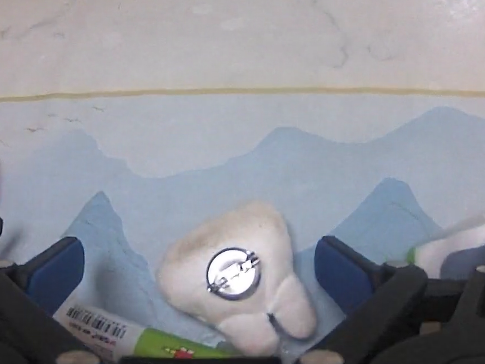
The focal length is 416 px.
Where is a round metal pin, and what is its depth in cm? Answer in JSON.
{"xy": [237, 280], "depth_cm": 13.8}
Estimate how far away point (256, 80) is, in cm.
22.1
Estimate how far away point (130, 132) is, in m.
0.21
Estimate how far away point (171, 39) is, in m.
0.25
